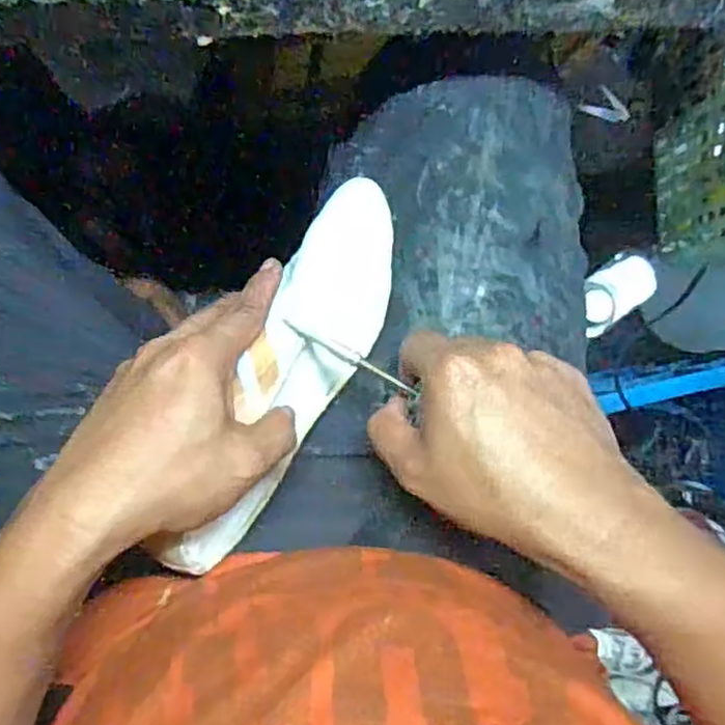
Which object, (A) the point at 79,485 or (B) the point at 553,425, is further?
(B) the point at 553,425

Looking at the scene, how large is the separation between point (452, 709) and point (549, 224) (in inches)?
11.22

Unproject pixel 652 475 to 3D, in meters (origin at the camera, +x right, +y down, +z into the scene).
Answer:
(0.351, 0.140, 0.918)

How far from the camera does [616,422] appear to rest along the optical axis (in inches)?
37.05

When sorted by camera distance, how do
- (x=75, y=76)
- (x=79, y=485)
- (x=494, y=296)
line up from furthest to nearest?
1. (x=494, y=296)
2. (x=75, y=76)
3. (x=79, y=485)

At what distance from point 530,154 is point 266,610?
12.12 inches

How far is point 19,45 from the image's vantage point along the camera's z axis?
13.56 inches

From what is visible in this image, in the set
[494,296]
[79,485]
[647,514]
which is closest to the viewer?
[79,485]

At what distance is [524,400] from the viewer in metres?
0.33

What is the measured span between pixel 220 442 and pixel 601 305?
1.998ft

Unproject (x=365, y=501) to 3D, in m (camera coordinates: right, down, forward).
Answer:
(0.000, 0.075, 0.387)

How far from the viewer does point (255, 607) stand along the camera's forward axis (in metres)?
0.32

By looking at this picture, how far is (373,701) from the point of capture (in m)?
0.27

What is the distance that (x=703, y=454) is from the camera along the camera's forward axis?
878 mm

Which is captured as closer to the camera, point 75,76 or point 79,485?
point 79,485

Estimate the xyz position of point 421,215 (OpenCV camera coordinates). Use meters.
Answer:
(0.034, -0.089, 0.437)

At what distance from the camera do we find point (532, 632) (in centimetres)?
34.0

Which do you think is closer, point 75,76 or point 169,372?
point 169,372

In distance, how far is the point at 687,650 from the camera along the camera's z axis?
0.30 m

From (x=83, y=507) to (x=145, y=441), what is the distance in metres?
0.04

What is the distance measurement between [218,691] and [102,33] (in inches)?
12.52

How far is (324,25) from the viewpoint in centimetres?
38.4

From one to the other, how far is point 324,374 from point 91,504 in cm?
15.6
